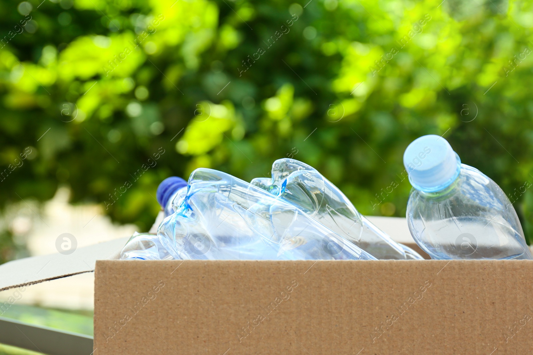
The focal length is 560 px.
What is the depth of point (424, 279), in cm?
24.2
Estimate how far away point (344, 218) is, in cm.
37.5
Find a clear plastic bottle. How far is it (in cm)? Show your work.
Pixel: (246, 224)
Edge pixels: (166, 218), (373, 258)
Span in the image = sqrt((373 - 166)^2 + (258 - 218)^2) = 211 px
True span: about 11.6 cm
Depth = focal length * true span / span in the image = 560 * 11.6 / 211 = 30.8 cm
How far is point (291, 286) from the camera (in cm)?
24.2
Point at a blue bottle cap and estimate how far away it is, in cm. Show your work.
Pixel: (431, 164)
Edge pixels: (416, 138), (445, 187)
Span in the image = sqrt((445 - 416)^2 + (187 - 138)^2) = 57 px
True span: about 2.7 cm
Depth = focal length * true span / span in the image = 560 * 2.7 / 57 = 26.5 cm
